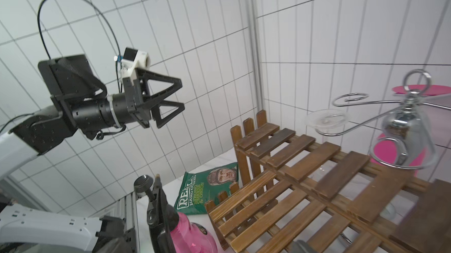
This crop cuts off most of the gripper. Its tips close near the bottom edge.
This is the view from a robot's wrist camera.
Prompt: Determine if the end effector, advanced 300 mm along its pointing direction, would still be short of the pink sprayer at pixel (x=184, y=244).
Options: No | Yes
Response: No

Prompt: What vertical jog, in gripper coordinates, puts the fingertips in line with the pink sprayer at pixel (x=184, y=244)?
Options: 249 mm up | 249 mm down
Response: 249 mm down

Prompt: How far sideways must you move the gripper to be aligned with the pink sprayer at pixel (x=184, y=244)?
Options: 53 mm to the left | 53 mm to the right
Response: 53 mm to the left

